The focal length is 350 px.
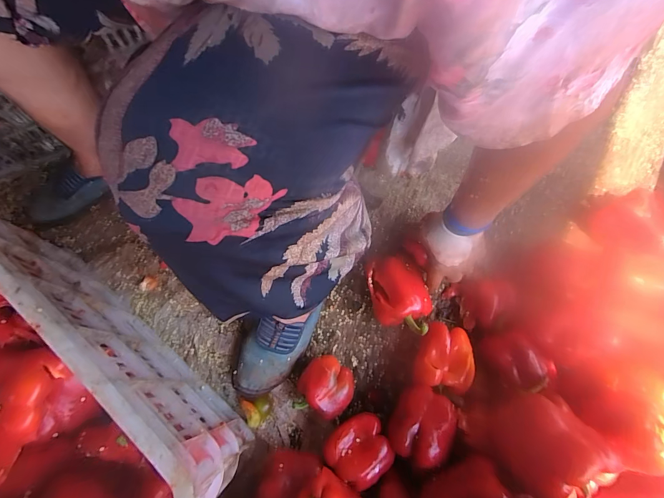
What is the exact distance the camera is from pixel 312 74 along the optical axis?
7.35 inches

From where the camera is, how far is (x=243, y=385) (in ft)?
1.85

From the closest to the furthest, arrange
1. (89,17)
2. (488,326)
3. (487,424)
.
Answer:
(89,17) < (487,424) < (488,326)

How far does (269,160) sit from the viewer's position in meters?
0.18

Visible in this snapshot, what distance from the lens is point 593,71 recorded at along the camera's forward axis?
198 millimetres

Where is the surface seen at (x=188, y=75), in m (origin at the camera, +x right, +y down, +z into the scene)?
(-0.068, -0.081, 0.164)

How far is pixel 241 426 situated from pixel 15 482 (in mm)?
271

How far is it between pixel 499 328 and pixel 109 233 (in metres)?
0.71

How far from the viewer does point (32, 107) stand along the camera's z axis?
0.46 m

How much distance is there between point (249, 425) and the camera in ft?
1.74

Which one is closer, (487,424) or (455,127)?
(455,127)

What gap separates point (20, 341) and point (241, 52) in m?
0.38

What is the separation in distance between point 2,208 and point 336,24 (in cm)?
80.0

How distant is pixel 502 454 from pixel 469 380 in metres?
0.10

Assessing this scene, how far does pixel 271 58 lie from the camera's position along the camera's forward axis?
0.17m

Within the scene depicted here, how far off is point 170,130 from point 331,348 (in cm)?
49.3

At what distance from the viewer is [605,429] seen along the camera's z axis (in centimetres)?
39.8

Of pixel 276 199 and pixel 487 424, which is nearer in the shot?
pixel 276 199

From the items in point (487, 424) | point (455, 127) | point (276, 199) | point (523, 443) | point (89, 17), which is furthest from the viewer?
point (487, 424)

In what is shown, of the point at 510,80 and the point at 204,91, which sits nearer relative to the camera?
the point at 204,91

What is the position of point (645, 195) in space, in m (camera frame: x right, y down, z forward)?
(0.578, -0.098, 0.645)

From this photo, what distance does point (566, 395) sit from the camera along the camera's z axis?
1.484ft

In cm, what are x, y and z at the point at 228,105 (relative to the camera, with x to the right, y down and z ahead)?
(-4.8, -6.7, 16.2)
